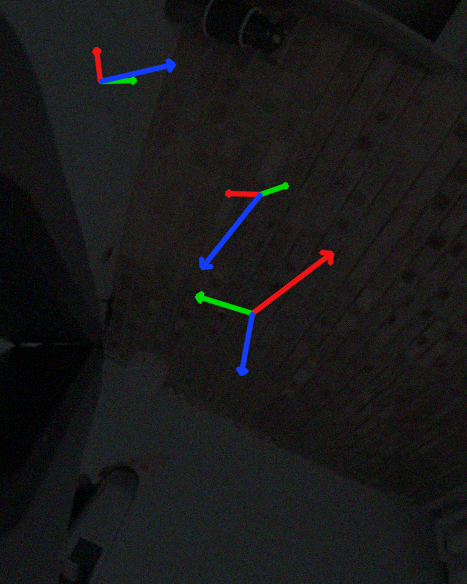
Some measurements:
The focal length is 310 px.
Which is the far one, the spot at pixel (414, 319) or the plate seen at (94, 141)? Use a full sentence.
Of the spot at pixel (414, 319) and the plate seen at (94, 141), the more remote from the camera is the spot at pixel (414, 319).
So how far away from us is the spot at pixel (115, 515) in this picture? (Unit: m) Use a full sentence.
The camera sees the spot at pixel (115, 515) at a depth of 0.18 m.
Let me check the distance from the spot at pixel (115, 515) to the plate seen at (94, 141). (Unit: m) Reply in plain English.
Straight-line distance, the spot at pixel (115, 515) to the plate seen at (94, 141): 0.70 m.
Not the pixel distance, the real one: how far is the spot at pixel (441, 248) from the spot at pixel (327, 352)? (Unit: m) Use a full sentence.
The spot at pixel (441, 248) and the spot at pixel (327, 352) sit about 0.48 m from each other.
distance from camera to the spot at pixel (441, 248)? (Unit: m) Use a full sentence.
Relative to the camera, the spot at pixel (441, 248) sits at a depth of 0.72 m.
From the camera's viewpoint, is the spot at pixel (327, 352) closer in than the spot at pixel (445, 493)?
yes
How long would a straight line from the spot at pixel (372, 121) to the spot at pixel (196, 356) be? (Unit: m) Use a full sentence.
The Euclidean distance from the spot at pixel (372, 121) to the spot at pixel (196, 356) measures 0.94 m.
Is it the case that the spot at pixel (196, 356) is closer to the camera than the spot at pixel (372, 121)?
no
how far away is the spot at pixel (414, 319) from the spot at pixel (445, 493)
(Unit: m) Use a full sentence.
The spot at pixel (445, 493) and the spot at pixel (414, 319) sit about 1.12 m from each other.
